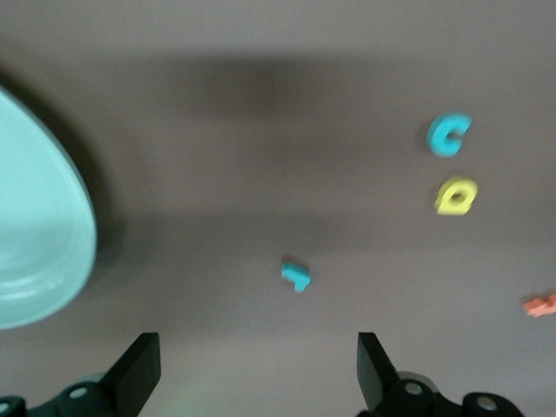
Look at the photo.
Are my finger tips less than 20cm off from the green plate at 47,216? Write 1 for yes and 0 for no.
1
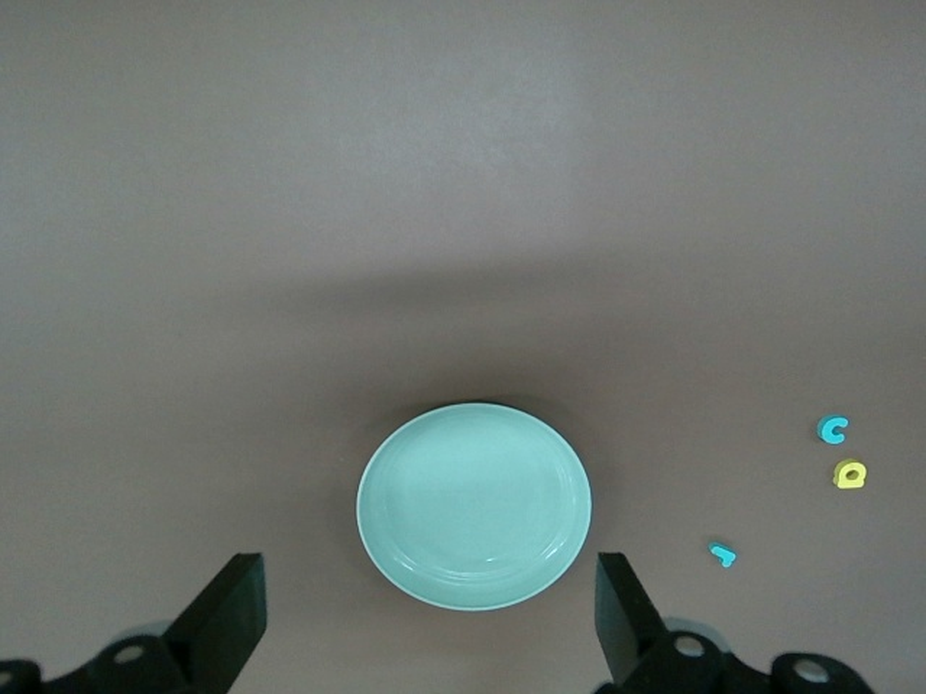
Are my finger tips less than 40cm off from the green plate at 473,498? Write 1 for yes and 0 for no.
1
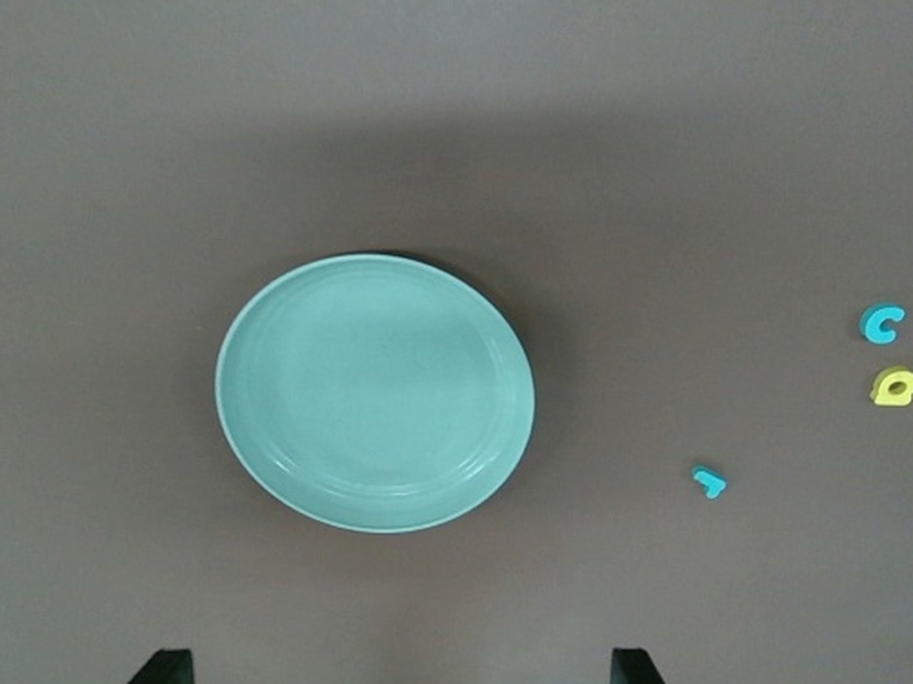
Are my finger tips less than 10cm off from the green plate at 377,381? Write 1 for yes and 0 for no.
0
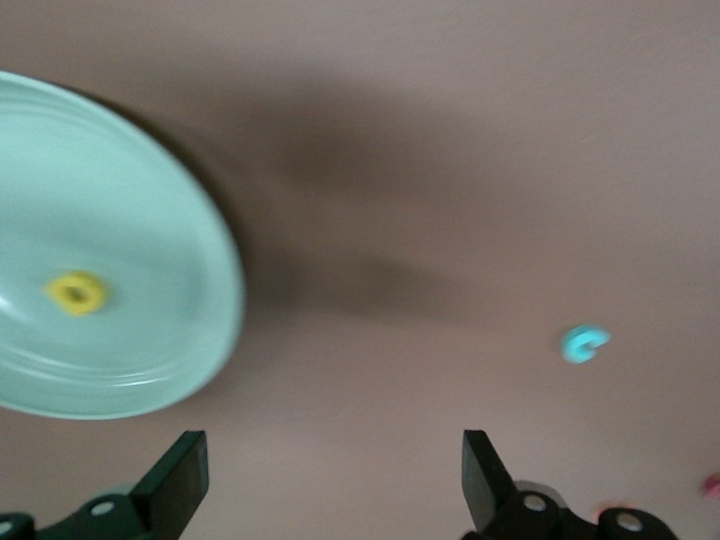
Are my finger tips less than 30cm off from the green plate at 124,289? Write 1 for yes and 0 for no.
1
